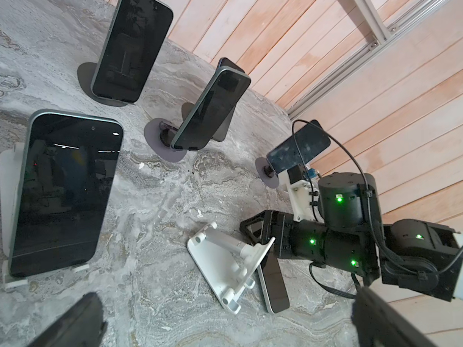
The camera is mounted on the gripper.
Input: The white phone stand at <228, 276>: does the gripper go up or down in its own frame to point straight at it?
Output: down
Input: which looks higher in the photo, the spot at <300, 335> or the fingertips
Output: the fingertips
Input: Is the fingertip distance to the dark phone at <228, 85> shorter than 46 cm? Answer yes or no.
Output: yes
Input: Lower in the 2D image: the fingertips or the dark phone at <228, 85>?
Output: the fingertips
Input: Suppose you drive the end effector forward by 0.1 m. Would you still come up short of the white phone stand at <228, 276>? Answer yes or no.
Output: yes
